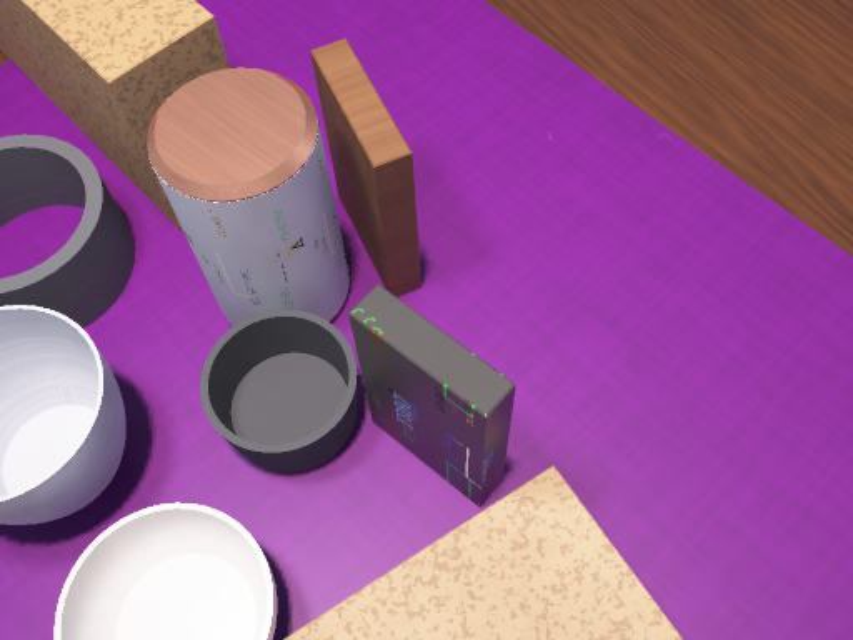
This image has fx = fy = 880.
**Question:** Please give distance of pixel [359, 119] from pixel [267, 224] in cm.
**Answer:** 6 cm.

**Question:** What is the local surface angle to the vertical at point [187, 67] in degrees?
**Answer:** 0°.

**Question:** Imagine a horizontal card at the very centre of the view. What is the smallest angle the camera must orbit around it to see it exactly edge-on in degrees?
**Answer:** 61°.

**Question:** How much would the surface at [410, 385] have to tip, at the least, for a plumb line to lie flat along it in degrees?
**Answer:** 0°.

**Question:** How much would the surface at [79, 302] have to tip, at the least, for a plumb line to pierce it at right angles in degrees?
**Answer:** 90°.

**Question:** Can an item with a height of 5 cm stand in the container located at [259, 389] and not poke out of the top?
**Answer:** No.

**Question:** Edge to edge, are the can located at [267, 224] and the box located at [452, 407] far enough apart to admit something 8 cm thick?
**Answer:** No.

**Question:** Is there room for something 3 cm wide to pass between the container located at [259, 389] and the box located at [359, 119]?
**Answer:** Yes.

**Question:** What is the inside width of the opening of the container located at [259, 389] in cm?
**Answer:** 6 cm.

